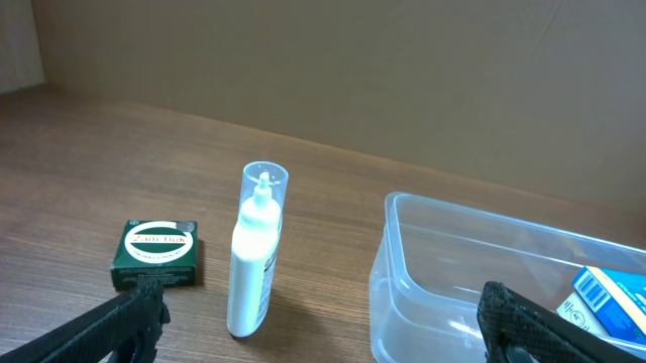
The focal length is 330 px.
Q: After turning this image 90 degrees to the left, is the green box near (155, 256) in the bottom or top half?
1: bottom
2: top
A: 1
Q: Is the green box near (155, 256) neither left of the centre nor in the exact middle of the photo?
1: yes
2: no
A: 2
